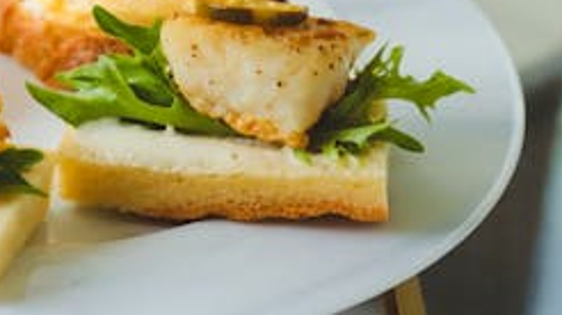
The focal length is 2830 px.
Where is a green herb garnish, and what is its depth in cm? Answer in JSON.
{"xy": [126, 85], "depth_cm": 53.7}
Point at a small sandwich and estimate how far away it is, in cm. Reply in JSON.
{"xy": [234, 117], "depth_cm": 52.9}
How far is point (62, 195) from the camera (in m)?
0.536
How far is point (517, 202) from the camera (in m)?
0.700
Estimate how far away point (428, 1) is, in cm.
62.9
